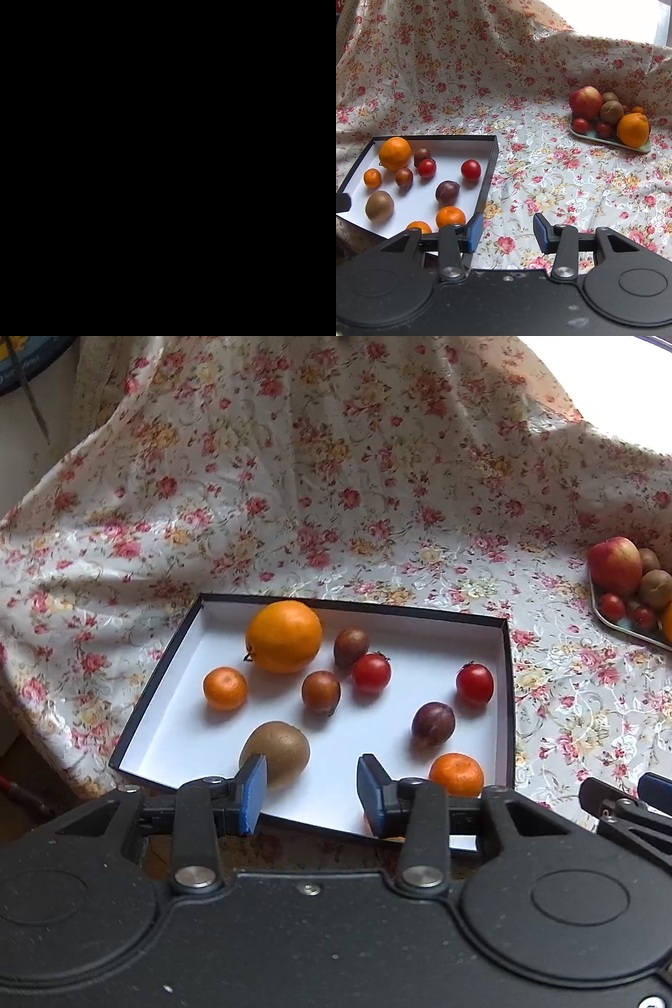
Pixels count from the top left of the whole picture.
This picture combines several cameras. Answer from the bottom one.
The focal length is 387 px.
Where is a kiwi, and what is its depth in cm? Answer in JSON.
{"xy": [278, 751], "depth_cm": 28.6}
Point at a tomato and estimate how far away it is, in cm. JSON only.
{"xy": [370, 672], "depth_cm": 33.1}
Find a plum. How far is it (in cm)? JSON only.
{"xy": [433, 723], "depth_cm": 29.1}
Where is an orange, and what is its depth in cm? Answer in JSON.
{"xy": [283, 636], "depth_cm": 33.1}
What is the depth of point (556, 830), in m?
0.071
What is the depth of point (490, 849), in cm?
7.3
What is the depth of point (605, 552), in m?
0.342
